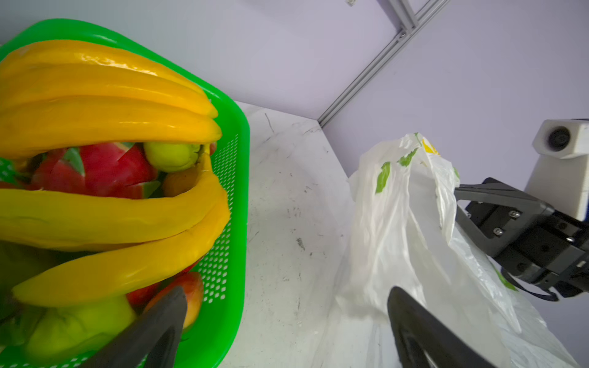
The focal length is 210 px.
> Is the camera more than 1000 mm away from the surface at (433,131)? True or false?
False
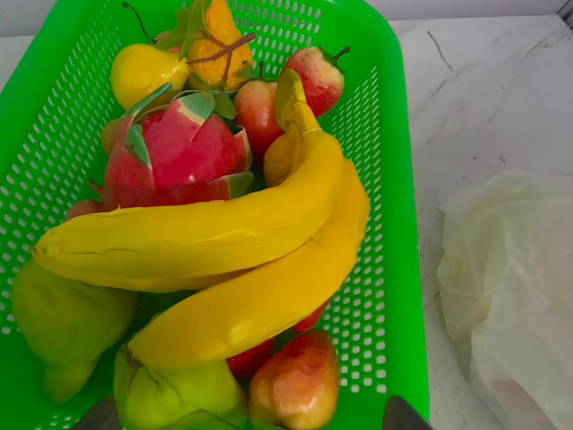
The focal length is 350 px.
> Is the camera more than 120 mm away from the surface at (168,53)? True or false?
True
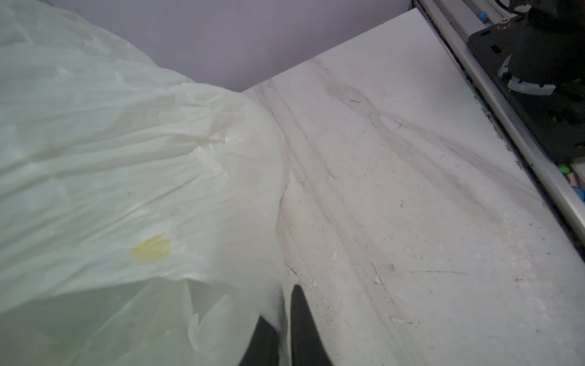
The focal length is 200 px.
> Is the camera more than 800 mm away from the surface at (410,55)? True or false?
False
